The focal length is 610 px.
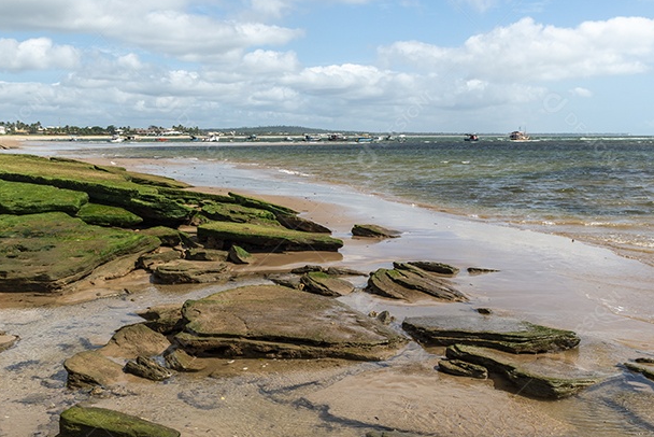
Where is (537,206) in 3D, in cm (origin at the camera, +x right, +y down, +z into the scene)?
(1018, -57, 3033)

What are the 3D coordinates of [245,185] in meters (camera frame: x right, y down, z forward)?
(-5.05, -1.99, 37.19)

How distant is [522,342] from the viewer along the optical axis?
9.51 metres

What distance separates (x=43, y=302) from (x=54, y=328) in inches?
71.0

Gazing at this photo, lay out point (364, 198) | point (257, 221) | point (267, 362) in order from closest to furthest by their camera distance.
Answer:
point (267, 362)
point (257, 221)
point (364, 198)

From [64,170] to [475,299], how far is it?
703 inches

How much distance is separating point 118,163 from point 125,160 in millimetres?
4960

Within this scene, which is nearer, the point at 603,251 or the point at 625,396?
the point at 625,396

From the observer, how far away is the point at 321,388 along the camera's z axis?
7.94 meters

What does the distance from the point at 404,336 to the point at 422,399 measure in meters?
2.32

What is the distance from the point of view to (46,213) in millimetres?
15544

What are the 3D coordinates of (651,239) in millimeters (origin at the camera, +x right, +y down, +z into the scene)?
(10662, 714, 20752)

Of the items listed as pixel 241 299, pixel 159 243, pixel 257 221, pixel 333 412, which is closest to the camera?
pixel 333 412

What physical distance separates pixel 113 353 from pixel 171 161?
53.9 metres

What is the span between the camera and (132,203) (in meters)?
18.0

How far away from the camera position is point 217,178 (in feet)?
141

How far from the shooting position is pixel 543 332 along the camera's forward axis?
9.77 meters

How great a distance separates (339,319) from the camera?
1007 cm

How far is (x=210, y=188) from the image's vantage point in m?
31.1

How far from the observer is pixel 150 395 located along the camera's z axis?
7.40 metres

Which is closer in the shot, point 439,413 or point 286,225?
point 439,413

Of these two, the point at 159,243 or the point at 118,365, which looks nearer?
the point at 118,365

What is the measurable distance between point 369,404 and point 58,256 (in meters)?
8.42
